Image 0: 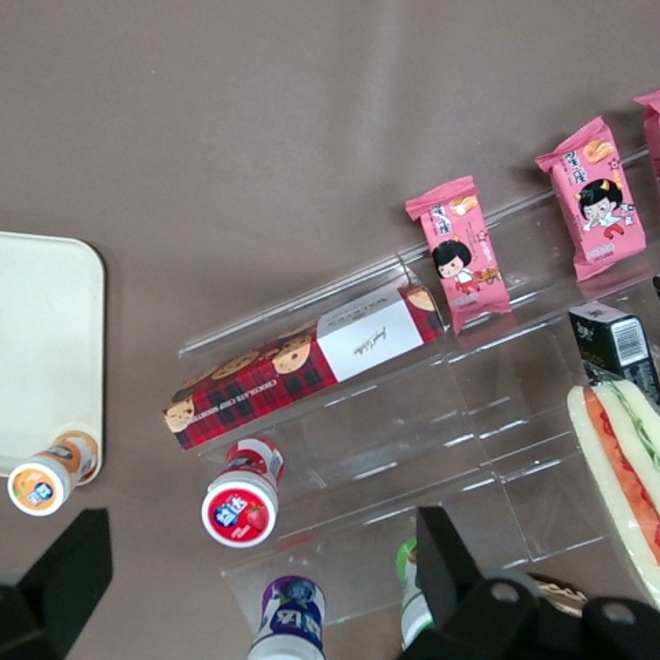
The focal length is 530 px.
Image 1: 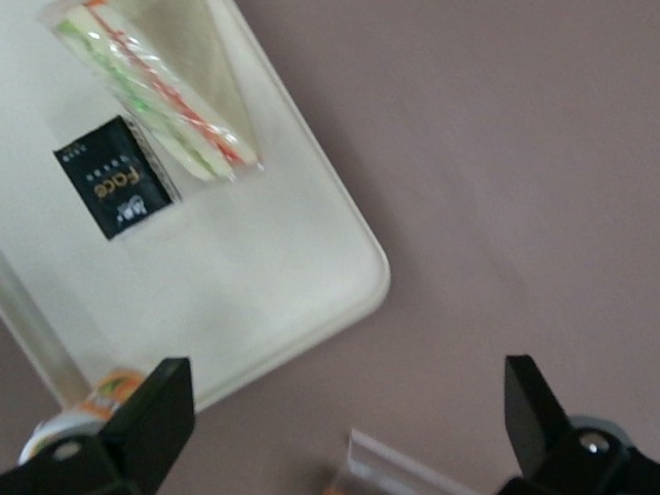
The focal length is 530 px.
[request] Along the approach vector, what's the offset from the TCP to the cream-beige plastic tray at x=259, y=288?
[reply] 24.1 cm
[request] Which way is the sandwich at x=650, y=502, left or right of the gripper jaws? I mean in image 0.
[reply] Right
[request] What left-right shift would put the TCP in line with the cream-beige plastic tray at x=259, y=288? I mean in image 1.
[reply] Left: 8.9 cm
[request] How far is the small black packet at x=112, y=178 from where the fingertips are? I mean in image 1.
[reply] 28.2 cm
